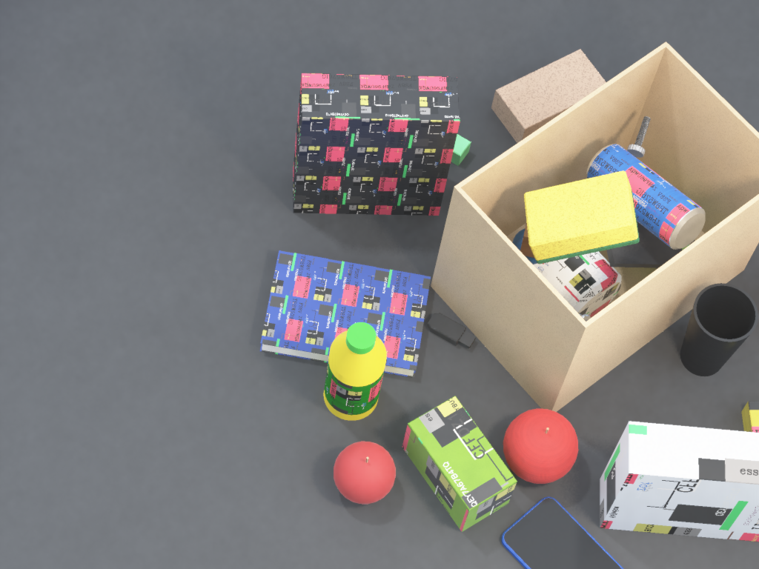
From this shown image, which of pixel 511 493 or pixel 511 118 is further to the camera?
pixel 511 118

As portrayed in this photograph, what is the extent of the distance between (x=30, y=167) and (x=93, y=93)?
4.74 inches

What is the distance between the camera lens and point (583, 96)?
2238 millimetres

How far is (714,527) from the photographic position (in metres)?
2.012

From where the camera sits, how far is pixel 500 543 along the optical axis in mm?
2018

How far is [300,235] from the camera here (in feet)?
7.108

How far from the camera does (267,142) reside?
2.219m

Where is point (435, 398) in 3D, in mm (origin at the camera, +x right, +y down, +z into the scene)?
(61, 124, 2088)

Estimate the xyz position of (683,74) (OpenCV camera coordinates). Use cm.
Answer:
(32.5, -22.4, 206.1)

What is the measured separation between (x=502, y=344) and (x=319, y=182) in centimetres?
26.8

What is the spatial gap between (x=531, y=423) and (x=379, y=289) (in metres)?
0.239

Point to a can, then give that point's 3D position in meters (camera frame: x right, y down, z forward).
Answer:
(652, 198), at (0.289, -0.091, 2.039)

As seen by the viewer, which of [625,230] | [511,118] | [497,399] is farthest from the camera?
[511,118]

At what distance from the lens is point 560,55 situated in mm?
2310

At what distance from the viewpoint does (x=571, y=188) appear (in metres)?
1.992

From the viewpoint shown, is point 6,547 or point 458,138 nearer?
point 6,547

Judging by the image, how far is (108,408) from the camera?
2.050 metres

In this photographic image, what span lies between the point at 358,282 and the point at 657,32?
51.8 centimetres
